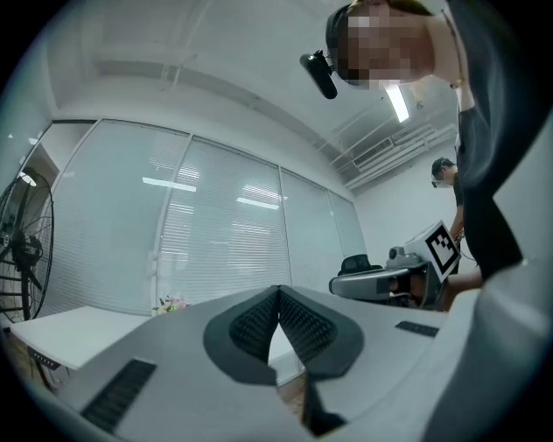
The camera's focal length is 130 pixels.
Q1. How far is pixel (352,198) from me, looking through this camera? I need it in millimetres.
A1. 2728

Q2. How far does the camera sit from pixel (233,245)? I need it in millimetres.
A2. 965

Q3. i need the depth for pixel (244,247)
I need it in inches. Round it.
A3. 40

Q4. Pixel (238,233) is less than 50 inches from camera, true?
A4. Yep

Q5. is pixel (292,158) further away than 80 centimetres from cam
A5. Yep

